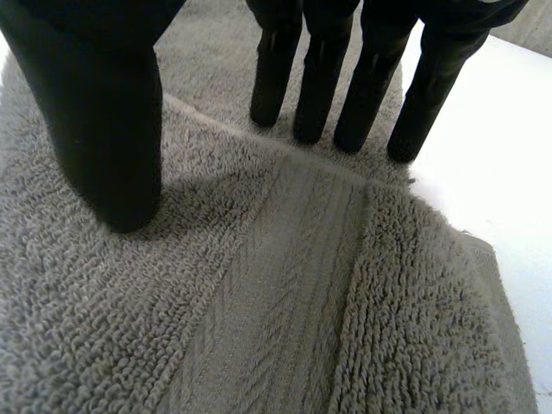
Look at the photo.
Tell me the distance between the camera and the point at column 525, row 232. A rough figure will do.
roughly 170mm
The point at column 507, row 191: more than 80mm from the lens or not? Reply YES or NO.
YES
Please tell me whether the point at column 453, row 113 or the point at column 495, row 217 is farther from the camera.
the point at column 453, row 113
